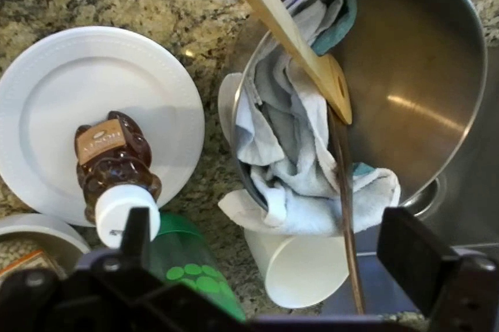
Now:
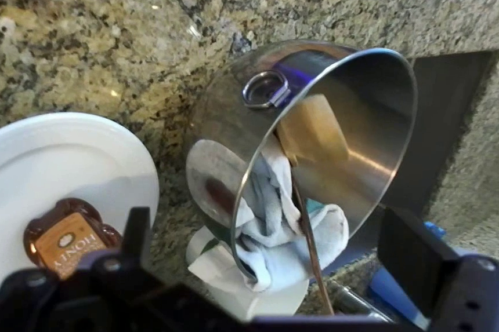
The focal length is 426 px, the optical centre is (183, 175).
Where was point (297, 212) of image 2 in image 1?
[333, 161]
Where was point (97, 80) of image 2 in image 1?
[151, 7]
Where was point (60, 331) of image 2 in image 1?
on the gripper
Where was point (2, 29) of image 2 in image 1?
out of view
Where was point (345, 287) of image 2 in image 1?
hidden
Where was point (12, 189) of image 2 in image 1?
[70, 91]
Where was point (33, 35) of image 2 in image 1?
out of view
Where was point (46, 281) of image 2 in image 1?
on the gripper
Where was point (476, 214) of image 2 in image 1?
out of view
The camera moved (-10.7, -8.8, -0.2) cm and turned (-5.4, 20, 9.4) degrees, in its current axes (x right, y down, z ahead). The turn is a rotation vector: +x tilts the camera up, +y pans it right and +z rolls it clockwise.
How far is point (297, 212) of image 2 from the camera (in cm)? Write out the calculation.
Match in image 1: (333, 161)
Lens distortion: small
Without the rotation = (333, 161) rotated by (5.4, -20, -9.4) degrees = (172, 111)
Shift in x = 172 - 297 = -125 px
Pixels from centre = 172 - 183 = -11 px
Depth = (focal length * move right - pixels from centre * move ahead) / shift = (426 * (-10.7) - (-11) * (-0.2)) / (-125) = (-4558.2 - 2.2) / (-125) = -4560.4 / (-125) = 36.5 cm
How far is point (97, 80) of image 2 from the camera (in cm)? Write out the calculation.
Match in image 1: (151, 7)
Lens distortion: small
Without the rotation = (151, 7) rotated by (5.4, -20, -9.4) degrees = (-51, -41)
Shift in x = -51 - 97 = -148 px
Pixels from centre = -51 - 183 = -234 px
Depth = (focal length * move right - pixels from centre * move ahead) / shift = (426 * (-10.7) - (-234) * (-0.2)) / (-148) = (-4558.2 - 46.8) / (-148) = -4605 / (-148) = 31.1 cm
